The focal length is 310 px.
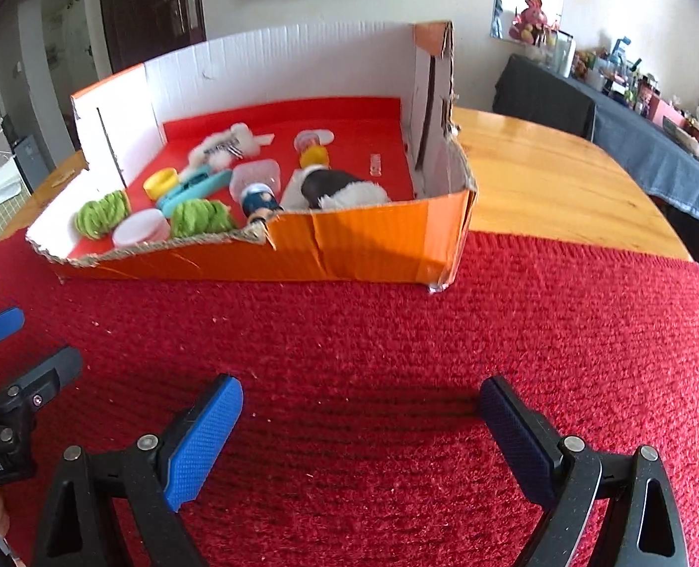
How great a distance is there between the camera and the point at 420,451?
0.097 m

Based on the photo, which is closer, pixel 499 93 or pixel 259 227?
pixel 259 227

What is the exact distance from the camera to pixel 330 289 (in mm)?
145

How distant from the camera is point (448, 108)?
13.9 cm

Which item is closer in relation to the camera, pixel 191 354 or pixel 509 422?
pixel 509 422

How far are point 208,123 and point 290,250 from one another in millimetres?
252

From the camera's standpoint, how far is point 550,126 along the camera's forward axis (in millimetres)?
652

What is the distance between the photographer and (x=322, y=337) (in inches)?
5.07

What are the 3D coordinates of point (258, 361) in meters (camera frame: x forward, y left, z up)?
(0.122, 0.038, -0.032)

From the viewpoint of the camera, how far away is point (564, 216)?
0.193m

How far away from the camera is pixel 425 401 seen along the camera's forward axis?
4.28 inches

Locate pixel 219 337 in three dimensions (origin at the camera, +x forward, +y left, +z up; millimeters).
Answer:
(129, 59, -24)

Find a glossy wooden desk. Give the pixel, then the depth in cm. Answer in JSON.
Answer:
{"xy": [549, 174], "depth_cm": 23.7}

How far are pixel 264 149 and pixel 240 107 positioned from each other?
70mm

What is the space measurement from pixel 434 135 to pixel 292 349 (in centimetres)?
14.9

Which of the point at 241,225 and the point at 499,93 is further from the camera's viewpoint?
the point at 499,93

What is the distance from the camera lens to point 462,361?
11.9 centimetres

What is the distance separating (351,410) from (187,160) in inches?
10.39
